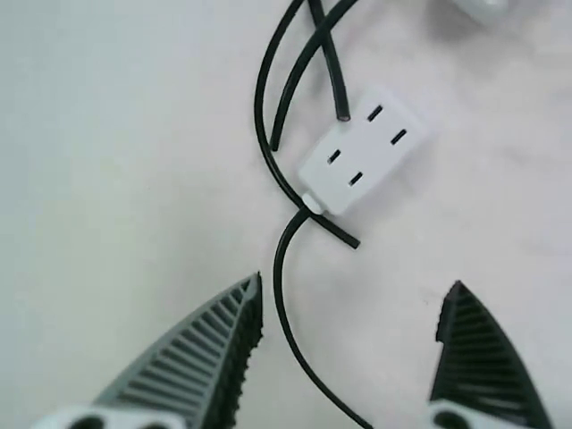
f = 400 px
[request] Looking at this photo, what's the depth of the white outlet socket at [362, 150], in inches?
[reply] 6.3 in
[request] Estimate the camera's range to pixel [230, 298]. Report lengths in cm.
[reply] 11.3 cm
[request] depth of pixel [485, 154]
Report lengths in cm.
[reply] 15.3 cm
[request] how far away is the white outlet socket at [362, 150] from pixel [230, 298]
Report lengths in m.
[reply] 0.082 m
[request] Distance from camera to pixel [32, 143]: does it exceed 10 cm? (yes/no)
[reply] yes
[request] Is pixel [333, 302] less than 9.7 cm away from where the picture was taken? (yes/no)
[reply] no
